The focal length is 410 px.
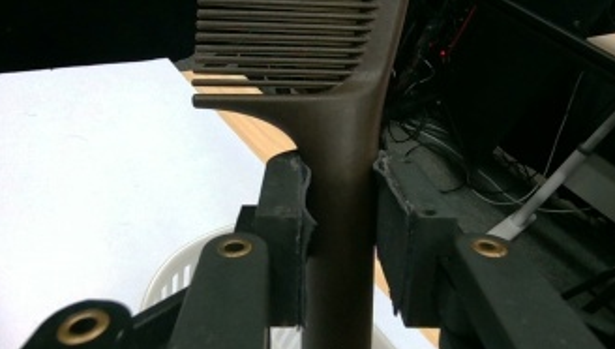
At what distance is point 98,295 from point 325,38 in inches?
8.99

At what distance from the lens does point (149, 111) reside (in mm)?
384

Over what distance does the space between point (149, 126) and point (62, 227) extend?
0.417ft

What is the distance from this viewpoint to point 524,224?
1.468 metres

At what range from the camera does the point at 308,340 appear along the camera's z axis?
0.318 feet

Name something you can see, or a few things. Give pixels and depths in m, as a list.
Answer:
- dark brown comb (321, 77): 0.089 m

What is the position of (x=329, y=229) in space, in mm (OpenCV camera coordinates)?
(5, 12, 92)

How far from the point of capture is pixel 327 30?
88 millimetres

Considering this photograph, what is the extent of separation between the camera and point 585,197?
1.328 m

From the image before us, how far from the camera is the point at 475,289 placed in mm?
61

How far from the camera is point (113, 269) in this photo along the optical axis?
26.1 cm

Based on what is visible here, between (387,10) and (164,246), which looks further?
(164,246)

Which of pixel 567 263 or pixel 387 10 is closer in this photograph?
pixel 387 10

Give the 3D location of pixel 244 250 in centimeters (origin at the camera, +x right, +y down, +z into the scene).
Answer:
(-1.1, 1.3, 7.0)

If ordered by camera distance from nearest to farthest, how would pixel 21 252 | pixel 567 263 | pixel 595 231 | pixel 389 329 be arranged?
pixel 21 252
pixel 389 329
pixel 567 263
pixel 595 231

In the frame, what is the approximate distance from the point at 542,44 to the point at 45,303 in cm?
90.7

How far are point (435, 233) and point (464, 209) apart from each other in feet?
5.029

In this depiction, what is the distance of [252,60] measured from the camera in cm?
8.9
